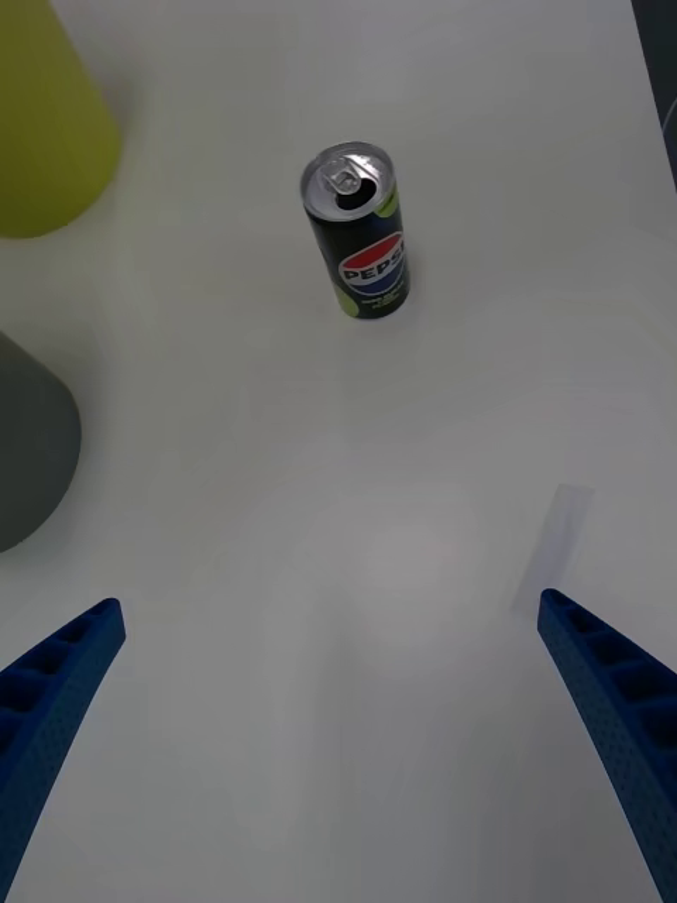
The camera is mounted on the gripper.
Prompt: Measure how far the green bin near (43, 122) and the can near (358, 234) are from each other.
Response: approx. 28.3 cm

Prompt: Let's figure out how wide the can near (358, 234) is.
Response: approx. 5.1 cm

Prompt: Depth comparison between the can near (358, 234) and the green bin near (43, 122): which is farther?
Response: the green bin

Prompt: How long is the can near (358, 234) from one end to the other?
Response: approx. 11.0 cm

